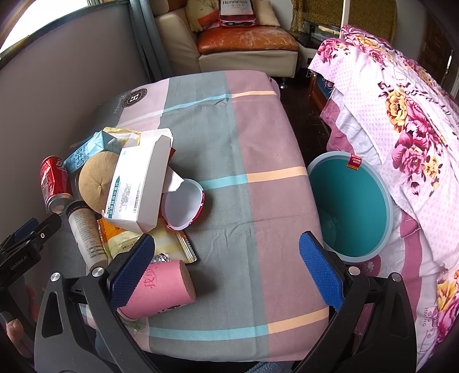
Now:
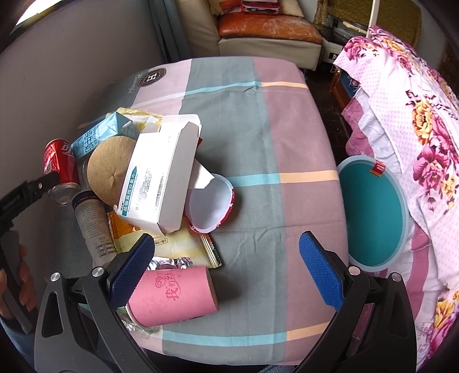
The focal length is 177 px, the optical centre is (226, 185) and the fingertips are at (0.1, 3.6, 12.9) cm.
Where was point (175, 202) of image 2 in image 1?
[151, 203]
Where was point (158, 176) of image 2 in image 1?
[137, 182]
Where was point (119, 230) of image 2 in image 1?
[107, 235]
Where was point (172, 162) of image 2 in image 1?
[148, 170]
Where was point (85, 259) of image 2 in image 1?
[77, 261]
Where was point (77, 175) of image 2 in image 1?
[70, 187]
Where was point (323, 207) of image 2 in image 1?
[292, 201]
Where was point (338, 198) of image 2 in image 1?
[307, 191]
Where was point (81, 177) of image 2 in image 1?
[74, 189]
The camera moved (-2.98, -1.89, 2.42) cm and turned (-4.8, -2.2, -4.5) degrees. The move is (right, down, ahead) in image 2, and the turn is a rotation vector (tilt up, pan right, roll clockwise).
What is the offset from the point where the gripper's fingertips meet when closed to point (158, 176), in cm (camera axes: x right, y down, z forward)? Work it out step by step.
In image 1: (137, 182)
Lens distortion: small
Corrected for the turn = (137, 182) rotated by (4.8, 2.2, 4.5) degrees = (146, 161)
Shift in y = 161 - 176 = -15 px
Pixels from centre = 161 - 185 = -24 px
Depth = (focal length · move down - pixels from centre · move ahead) / shift = (177 · (-1.89) - (-24) · 2.42) / (-15) = (-334.53 - (-58.08)) / (-15) = -276.45 / (-15) = 18.4 cm
Right of the camera ≈ -7.5 cm
Down from the camera ≈ -1.0 cm
Offset = (right, down, depth) - fingertips = (-7.5, -1.0, 18.4) - (0.1, 3.6, 12.9) = (-7.6, -4.6, 5.5) cm
Is that point where the fingertips would close? no
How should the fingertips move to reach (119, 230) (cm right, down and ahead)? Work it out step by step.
In image 1: (107, 235)
Lens distortion: large, but it has little effect on this depth
Corrected for the turn = (107, 235) rotated by (4.8, 2.2, 4.5) degrees = (116, 210)
Shift in y = 210 - 230 = -20 px
Pixels from centre = 210 - 185 = 25 px
Depth = (focal length · move down - pixels from centre · move ahead) / shift = (177 · (-1.89) - 25 · 2.42) / (-20) = (-334.53 - 60.5) / (-20) = -395.03 / (-20) = 19.8 cm
Right of the camera ≈ -14.3 cm
Down from the camera ≈ 6.1 cm
Offset = (right, down, depth) - fingertips = (-14.3, 6.1, 19.8) - (0.1, 3.6, 12.9) = (-14.4, 2.5, 6.9) cm
Is that point where the fingertips would close? no
